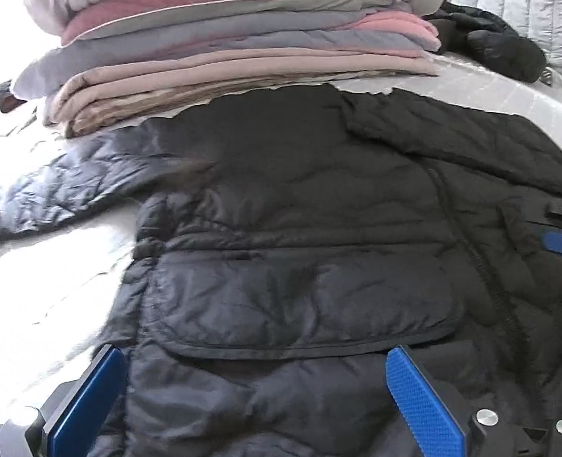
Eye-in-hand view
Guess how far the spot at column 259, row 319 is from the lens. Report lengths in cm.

18.0

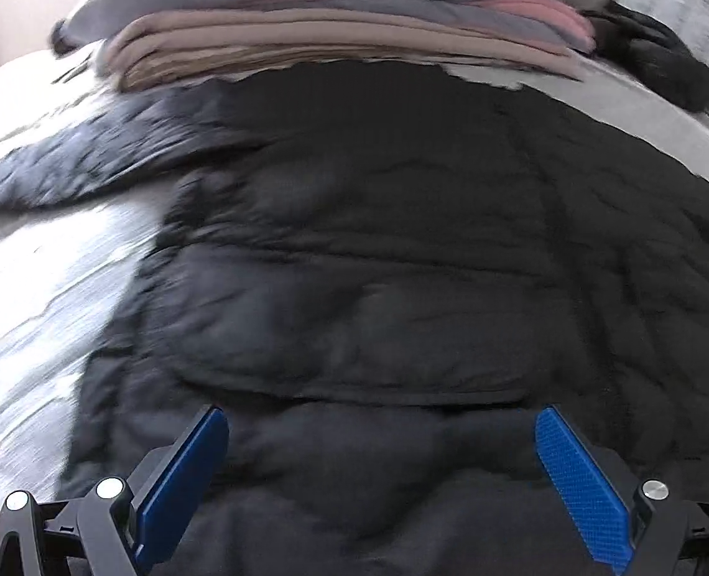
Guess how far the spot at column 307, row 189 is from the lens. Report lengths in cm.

25.6

